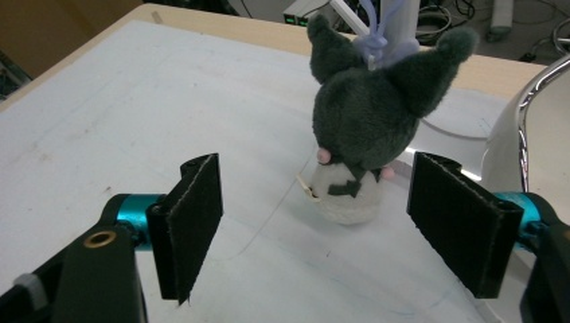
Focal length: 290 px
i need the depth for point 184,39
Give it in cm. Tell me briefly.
Looking through the camera, point 184,39 is about 43.4 centimetres away.

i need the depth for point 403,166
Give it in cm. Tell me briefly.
Looking through the camera, point 403,166 is about 22.2 centimetres away.

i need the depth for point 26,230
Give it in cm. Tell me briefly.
Looking through the camera, point 26,230 is about 28.0 centimetres away.

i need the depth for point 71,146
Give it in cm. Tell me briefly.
Looking through the camera, point 71,146 is about 34.4 centimetres away.

